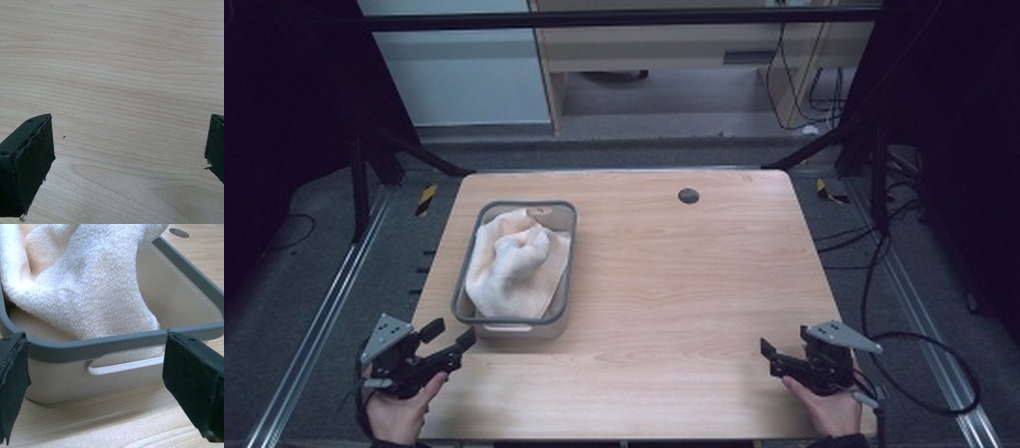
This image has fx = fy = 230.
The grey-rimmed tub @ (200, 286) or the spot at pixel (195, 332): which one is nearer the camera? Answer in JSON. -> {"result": "spot at pixel (195, 332)"}
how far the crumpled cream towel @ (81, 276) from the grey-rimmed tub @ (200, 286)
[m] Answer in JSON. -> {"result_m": 0.137}
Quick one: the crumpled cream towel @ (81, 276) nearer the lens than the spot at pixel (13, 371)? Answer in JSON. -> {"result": false}
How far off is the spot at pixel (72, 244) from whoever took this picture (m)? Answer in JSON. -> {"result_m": 0.179}
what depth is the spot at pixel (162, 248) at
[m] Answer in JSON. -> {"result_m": 0.281}
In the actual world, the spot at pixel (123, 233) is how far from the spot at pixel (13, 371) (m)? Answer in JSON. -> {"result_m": 0.125}
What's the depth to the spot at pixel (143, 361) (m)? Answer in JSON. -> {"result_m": 0.193}
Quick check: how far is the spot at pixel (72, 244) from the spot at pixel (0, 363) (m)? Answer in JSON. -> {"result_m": 0.135}
